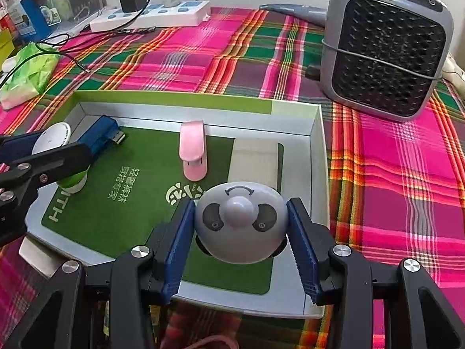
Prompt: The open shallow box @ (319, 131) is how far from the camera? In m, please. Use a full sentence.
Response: From the lens, the open shallow box @ (319, 131) is about 0.169 m away.

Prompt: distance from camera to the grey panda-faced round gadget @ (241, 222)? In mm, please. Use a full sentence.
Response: The grey panda-faced round gadget @ (241, 222) sits 103 mm from the camera.

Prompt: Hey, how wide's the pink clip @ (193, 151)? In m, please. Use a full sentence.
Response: A gripper closing on the pink clip @ (193, 151) needs an opening of about 0.020 m.

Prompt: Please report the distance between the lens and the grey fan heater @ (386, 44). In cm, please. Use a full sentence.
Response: The estimated depth of the grey fan heater @ (386, 44) from the camera is 16.0 cm.

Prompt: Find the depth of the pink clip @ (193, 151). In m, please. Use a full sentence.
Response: From the lens, the pink clip @ (193, 151) is about 0.164 m away.

